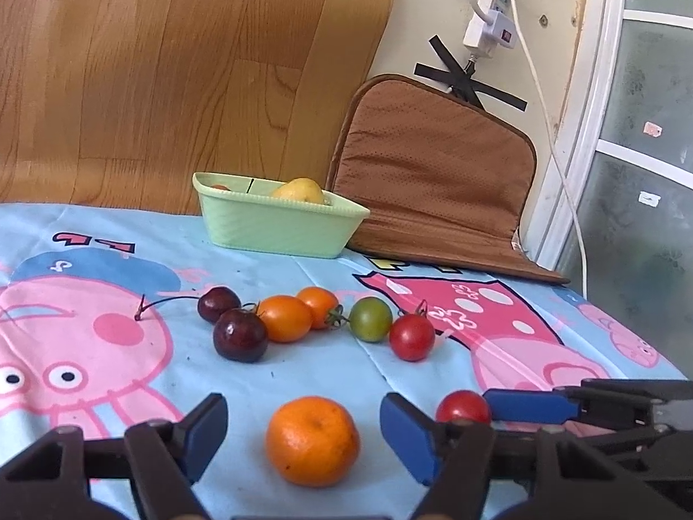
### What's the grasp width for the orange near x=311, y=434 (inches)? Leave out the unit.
1.4

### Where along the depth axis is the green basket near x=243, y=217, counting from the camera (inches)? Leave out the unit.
14.2

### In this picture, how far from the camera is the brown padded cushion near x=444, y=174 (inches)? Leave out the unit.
22.8

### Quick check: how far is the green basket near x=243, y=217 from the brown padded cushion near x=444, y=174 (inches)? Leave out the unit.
14.1

